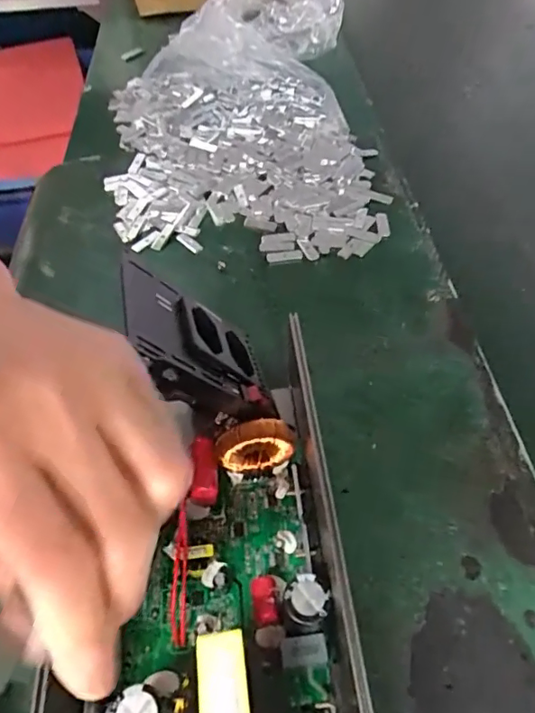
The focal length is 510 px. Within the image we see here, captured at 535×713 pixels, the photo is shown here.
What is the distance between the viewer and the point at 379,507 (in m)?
0.248

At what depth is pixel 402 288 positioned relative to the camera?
1.088 ft

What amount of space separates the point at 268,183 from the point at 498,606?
0.329m

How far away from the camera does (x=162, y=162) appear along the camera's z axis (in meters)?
0.431

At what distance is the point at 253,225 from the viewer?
386 mm

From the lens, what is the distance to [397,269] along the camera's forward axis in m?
0.347

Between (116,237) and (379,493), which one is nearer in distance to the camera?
(379,493)

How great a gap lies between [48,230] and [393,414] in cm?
28.9

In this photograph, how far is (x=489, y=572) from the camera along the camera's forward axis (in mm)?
226

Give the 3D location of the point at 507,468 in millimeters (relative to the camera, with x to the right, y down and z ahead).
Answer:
(121, 56, 255)

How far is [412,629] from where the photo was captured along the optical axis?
0.216 metres

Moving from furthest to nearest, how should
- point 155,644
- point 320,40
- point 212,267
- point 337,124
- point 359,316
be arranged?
point 320,40 > point 337,124 > point 212,267 > point 359,316 > point 155,644

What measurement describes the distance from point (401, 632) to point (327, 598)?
0.052m

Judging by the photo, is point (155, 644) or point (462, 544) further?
point (462, 544)

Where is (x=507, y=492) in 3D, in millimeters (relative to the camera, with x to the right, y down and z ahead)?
(116, 66, 245)

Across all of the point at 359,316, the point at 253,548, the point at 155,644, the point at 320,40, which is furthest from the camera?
the point at 320,40

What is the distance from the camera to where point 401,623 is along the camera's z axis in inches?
8.56

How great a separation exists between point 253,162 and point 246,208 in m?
0.053

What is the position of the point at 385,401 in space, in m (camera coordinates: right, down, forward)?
(0.066, 0.025, 0.283)

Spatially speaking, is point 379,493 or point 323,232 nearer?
point 379,493

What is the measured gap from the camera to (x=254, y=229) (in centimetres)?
38.4

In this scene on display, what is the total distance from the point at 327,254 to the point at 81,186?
212 millimetres

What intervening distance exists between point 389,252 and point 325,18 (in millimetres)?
349
